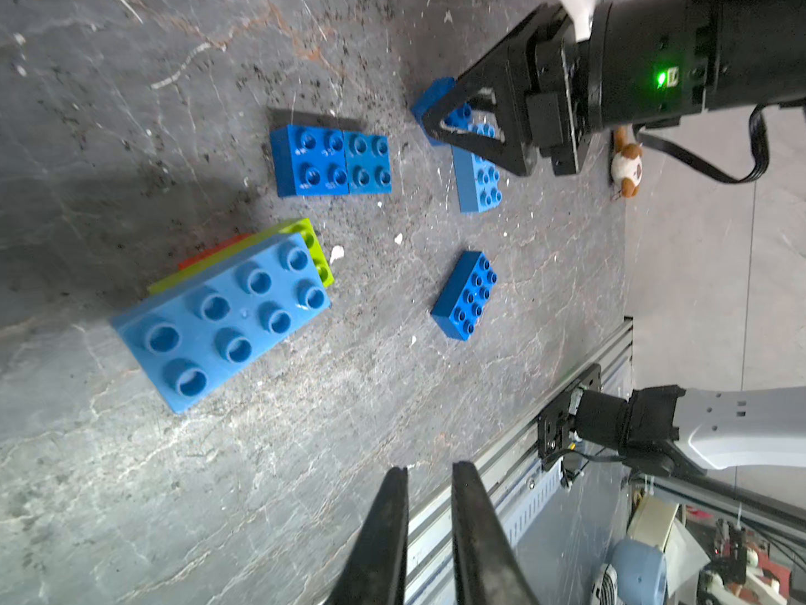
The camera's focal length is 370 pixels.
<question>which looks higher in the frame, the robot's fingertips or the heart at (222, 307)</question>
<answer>In the frame, the heart at (222, 307) appears higher than the robot's fingertips.</answer>
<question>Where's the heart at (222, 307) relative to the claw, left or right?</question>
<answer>It's left for the heart at (222, 307).</answer>
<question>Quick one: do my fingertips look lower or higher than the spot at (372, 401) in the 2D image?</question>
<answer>In the 2D image, the fingertips appear lower than the spot at (372, 401).</answer>
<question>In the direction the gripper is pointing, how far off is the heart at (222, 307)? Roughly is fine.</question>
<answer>4 cm in the pointing direction.</answer>
